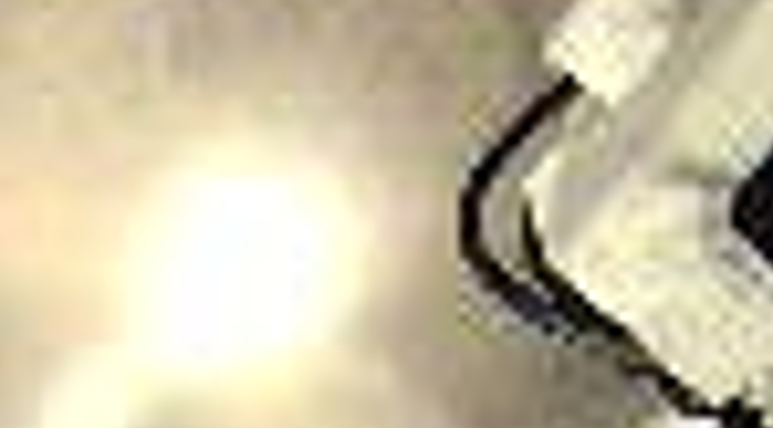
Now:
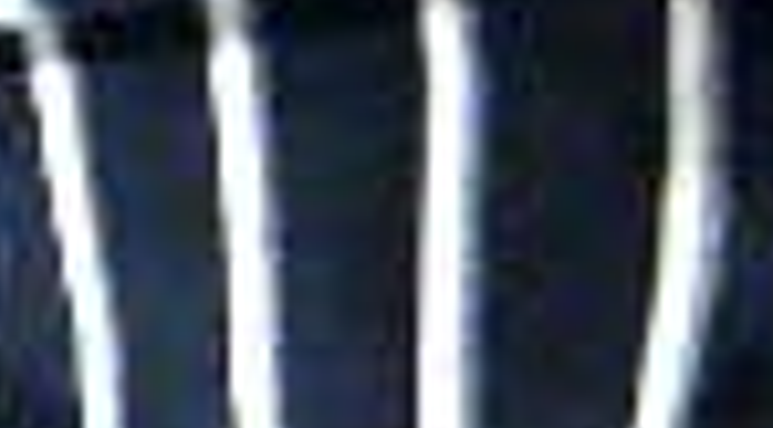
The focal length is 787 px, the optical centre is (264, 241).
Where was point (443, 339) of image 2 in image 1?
moved
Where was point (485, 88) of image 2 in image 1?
moved
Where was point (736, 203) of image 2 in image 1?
moved
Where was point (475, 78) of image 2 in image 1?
moved
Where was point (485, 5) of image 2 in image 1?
moved
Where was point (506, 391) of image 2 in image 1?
moved
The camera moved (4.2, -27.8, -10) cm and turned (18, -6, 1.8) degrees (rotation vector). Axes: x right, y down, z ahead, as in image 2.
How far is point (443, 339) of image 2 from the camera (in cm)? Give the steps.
In image 1: it moved, so can't triangulate
Depth by eye ≈ 10.0 cm
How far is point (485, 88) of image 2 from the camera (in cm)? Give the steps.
In image 1: it moved, so can't triangulate
Depth by eye ≈ 9.6 cm
